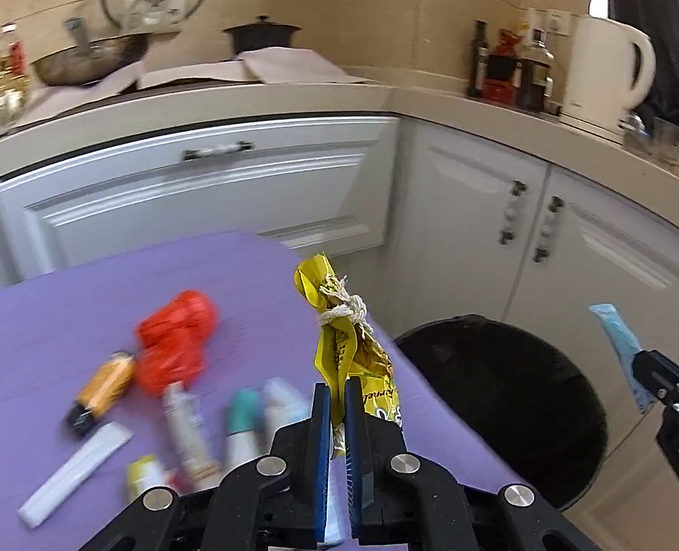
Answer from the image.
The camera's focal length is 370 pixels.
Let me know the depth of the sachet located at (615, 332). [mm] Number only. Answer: 182
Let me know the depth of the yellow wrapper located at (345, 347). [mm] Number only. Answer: 135
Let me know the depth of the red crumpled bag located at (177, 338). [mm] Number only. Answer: 226
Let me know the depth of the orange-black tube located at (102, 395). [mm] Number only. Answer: 198
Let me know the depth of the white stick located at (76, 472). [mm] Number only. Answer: 152
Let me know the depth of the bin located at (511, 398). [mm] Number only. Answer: 431
